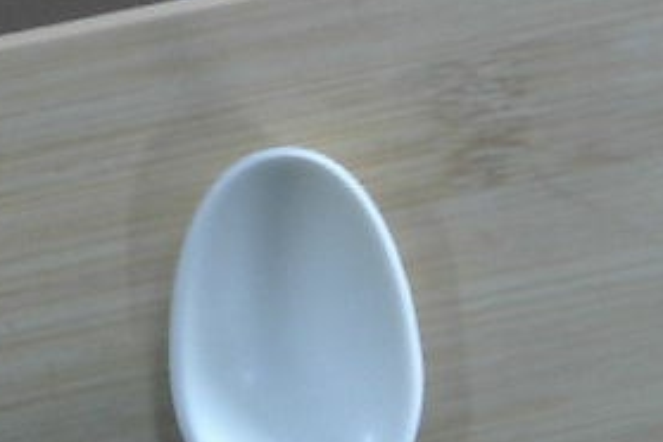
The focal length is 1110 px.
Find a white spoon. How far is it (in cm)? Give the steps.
Pixel: (291, 341)
Endpoints: (172, 389), (421, 389)
Span in the image = 421 − 172 = 249 px
Actual span ≈ 3.3 cm
Distance = focal length × actual span / span in the image = 1110 × 3.3 / 249 = 14.7 cm
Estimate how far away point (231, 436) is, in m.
0.147
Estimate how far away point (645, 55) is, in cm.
15.5
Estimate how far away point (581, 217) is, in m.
0.155
